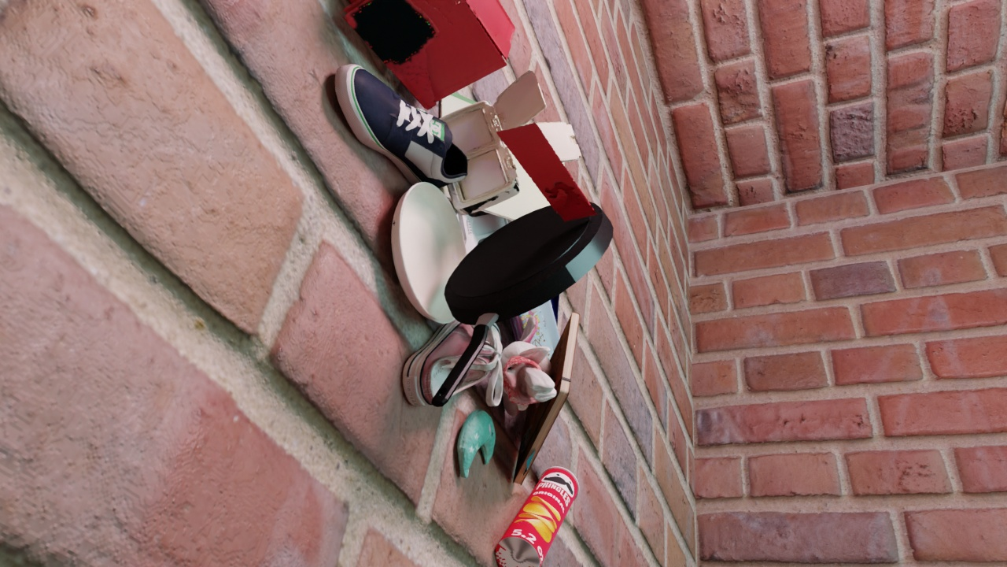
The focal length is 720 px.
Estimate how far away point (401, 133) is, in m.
0.84
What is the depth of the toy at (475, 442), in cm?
100.0
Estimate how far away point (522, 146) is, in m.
0.94
